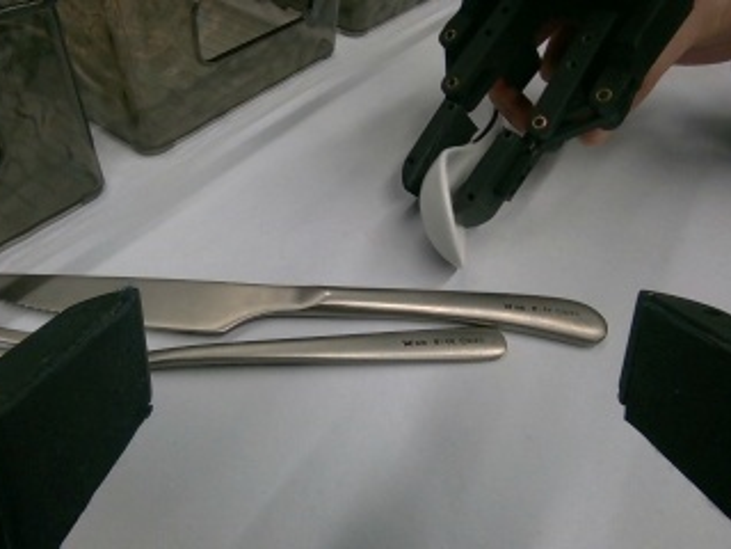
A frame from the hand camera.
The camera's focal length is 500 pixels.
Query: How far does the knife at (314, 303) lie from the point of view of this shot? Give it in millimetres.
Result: 177 millimetres
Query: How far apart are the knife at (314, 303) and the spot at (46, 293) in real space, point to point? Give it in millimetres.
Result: 93 millimetres
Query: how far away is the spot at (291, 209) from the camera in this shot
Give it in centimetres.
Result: 21.3 centimetres
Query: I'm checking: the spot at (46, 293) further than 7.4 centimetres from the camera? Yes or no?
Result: yes
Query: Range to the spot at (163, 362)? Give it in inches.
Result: 6.0 inches
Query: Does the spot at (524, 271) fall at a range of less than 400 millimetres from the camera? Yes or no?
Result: yes
